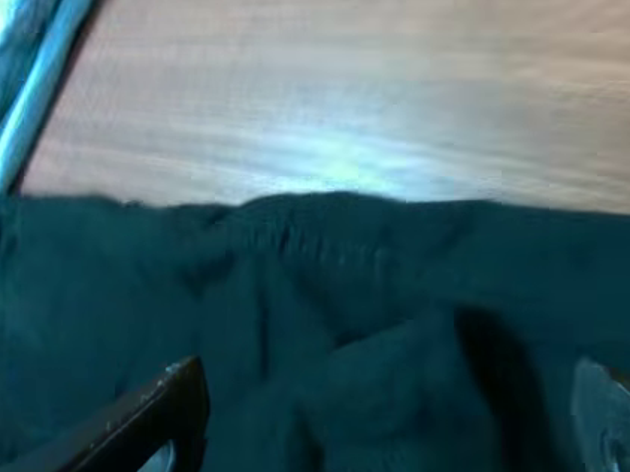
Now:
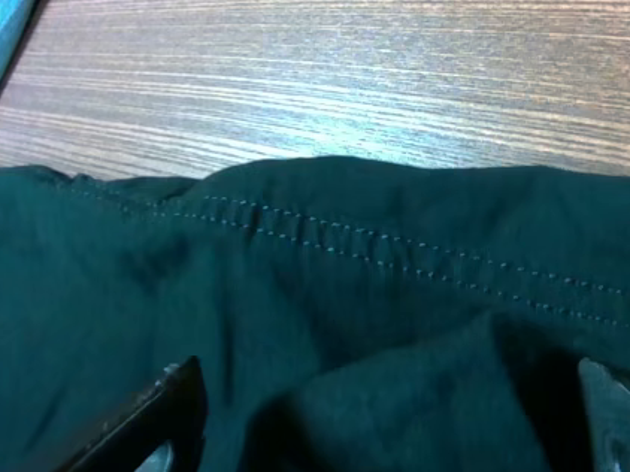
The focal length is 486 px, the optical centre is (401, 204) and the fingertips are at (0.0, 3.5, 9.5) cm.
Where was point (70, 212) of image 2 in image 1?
[130, 233]
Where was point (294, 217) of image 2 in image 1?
[314, 239]
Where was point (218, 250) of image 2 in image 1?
[256, 262]
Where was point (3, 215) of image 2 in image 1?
[72, 235]
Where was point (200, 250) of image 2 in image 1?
[243, 261]
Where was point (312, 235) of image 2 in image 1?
[327, 251]
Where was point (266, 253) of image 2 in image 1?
[293, 263]
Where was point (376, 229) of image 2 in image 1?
[373, 244]
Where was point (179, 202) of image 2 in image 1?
[225, 227]
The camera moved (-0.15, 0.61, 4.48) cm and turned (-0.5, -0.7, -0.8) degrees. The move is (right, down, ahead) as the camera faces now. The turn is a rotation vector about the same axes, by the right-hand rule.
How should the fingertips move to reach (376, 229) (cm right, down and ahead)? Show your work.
Match in image 1: (373, 244)
Lens distortion: small
Without the rotation = (373, 244) rotated by (0.5, 0.7, 0.8) degrees = (378, 239)
Disparity in y = 239 - 229 = 10 px
Pixels from centre = 239 - 204 = 35 px
Depth = (focal length * move down - pixels from centre * move ahead) / disparity = (486 * 0.61 - 35 * 4.48) / 10 = (296.46 - 156.8) / 10 = 139.66 / 10 = 14.0 cm
Right of the camera = (x - centre x) * depth / focal length = (376 - 401) * 14.0 / 486 = -0.7 cm
Down from the camera = (y - centre y) * depth / focal length = (229 - 204) * 14.0 / 486 = 0.7 cm
Offset = (right, down, depth) - fingertips = (-0.7, 0.7, 14.0) - (0.0, 3.5, 9.5) = (-0.7, -2.8, 4.5) cm
Is that point where the fingertips would close? no
